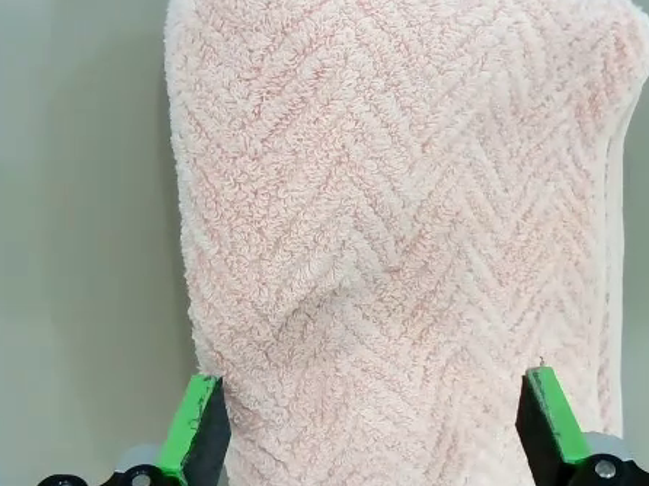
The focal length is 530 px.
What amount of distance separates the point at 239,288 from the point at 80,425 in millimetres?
117

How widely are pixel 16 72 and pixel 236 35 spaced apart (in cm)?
10.3

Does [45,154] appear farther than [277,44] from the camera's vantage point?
Yes

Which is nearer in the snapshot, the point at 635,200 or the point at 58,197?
the point at 58,197

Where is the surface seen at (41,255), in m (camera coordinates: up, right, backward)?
(-0.005, -0.112, -0.188)

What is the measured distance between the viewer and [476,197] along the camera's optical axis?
164 mm

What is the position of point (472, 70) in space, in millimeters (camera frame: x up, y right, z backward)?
(53, 45, -153)

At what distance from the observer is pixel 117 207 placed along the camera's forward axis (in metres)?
0.195

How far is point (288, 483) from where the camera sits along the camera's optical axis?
16.0 centimetres

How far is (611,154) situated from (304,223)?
120 millimetres

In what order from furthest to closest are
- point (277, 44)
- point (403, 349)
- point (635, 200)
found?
point (635, 200)
point (403, 349)
point (277, 44)

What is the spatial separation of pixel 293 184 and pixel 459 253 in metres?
0.060

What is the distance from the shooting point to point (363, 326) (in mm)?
162

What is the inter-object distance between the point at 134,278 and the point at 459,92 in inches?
5.50

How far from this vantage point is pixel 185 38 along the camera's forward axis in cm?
13.6

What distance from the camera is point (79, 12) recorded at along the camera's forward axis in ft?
0.585

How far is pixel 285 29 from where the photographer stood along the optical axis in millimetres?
137

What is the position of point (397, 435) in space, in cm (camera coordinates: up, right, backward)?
(-6.5, 2.4, -16.9)

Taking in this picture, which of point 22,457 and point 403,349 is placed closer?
point 403,349

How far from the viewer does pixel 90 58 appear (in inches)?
7.21

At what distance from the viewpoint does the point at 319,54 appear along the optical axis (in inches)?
5.47

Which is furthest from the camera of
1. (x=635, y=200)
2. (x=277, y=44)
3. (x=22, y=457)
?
(x=635, y=200)

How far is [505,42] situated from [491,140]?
32 mm
